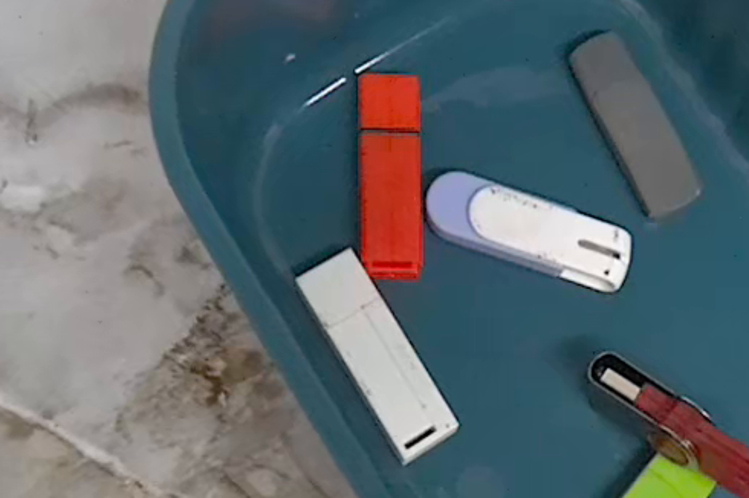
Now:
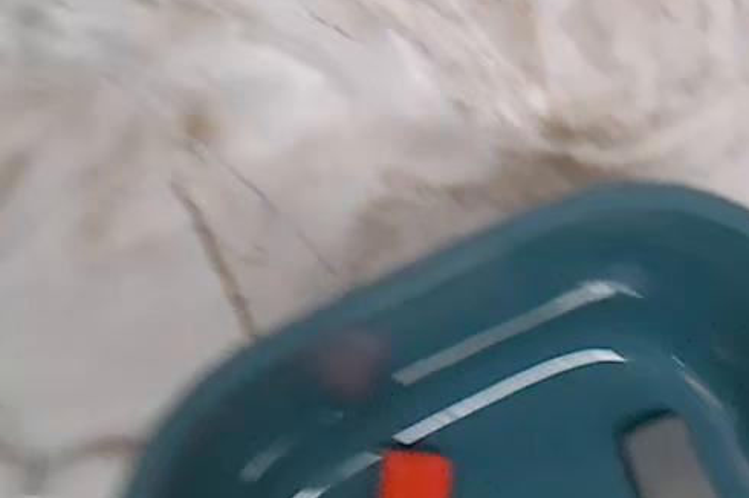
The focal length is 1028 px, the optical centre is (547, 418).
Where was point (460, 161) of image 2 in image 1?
out of view
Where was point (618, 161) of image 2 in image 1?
out of view
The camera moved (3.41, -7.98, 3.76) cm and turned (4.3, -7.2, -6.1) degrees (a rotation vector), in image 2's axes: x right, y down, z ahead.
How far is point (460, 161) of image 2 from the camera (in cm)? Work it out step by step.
In image 1: out of view, so can't triangulate
Estimated depth ≈ 28.9 cm
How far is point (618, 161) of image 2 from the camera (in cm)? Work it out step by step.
In image 1: out of view, so can't triangulate
Estimated depth ≈ 29.2 cm
